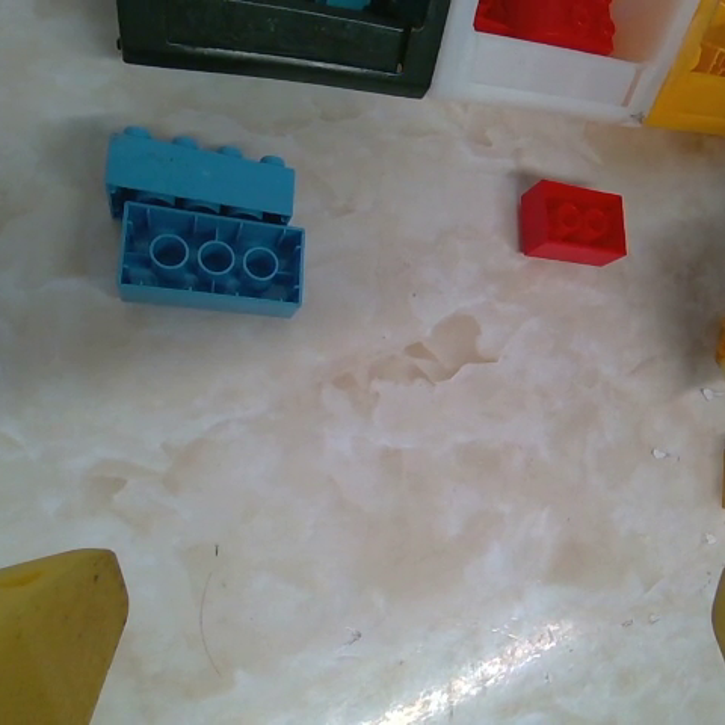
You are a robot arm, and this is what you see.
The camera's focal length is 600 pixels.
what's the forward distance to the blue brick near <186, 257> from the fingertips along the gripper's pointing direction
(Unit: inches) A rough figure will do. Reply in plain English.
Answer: 5 inches along the approach axis.
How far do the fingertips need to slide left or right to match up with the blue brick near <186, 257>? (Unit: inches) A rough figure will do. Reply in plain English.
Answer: 3 inches left, more or less.
